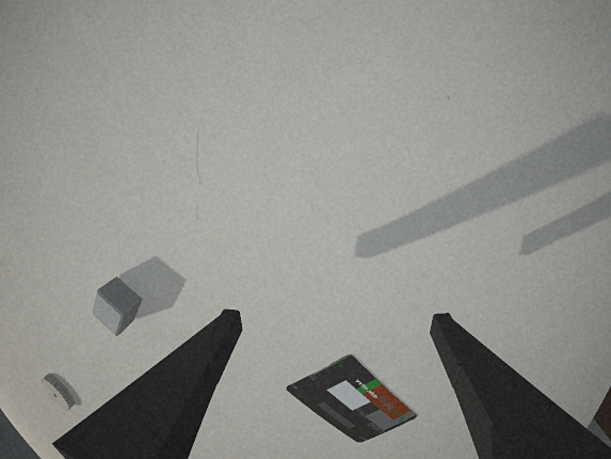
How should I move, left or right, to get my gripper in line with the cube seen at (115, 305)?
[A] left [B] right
[A]

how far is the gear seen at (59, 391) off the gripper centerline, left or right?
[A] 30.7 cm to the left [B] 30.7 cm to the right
[A]

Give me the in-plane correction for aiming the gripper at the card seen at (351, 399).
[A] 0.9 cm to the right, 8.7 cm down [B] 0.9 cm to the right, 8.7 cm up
[A]

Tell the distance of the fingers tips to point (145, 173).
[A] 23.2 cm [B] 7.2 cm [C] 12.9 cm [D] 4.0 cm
[C]

